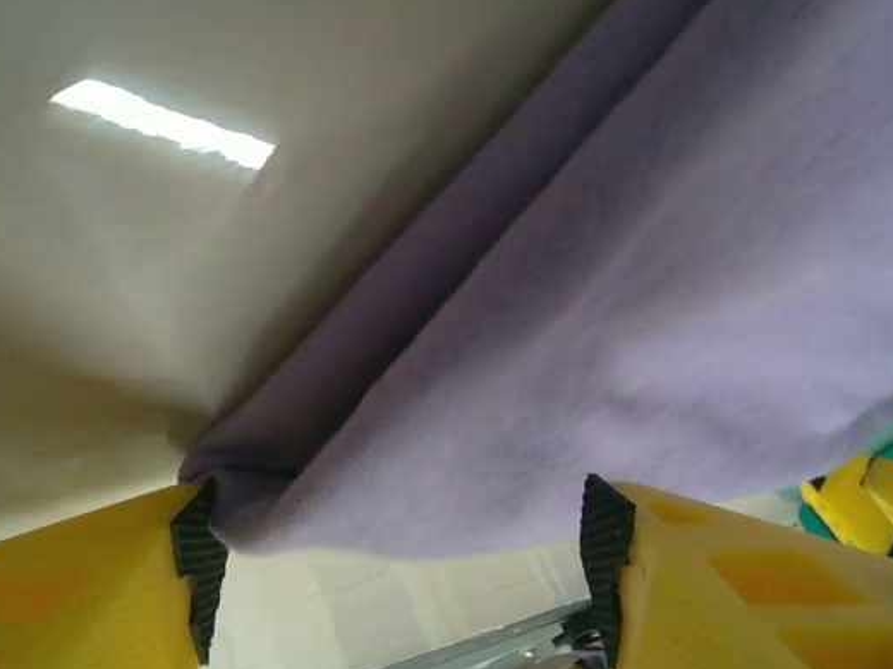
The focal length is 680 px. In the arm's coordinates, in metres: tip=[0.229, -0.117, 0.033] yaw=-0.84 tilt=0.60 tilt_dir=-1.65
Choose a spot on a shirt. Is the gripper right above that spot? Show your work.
Shirt: at (613, 301)
Going straight down, the gripper lands at: (378, 468)
Offset right in the image ~ 0.043 m
Offset up in the image ~ 0.009 m
Image right, in the arm's axes = (cos(yaw), sin(yaw)) = (cos(-0.84), sin(-0.84)) = (0.667, -0.745)
Image up, in the arm's axes = (-sin(yaw), cos(yaw)) = (0.745, 0.667)
Move = offset right * image right + offset up * image up = 0.043 * (0.667, -0.745) + 0.009 * (0.745, 0.667) = (0.035, -0.026) m
New position = tip + move = (0.229, -0.117) + (0.035, -0.026) = (0.264, -0.143) m
Length of the move = sqrt(0.035**2 + (-0.026)**2) = 0.044 m
Lined up (within 0.02 m)? 0.044 >= 0.02, so no
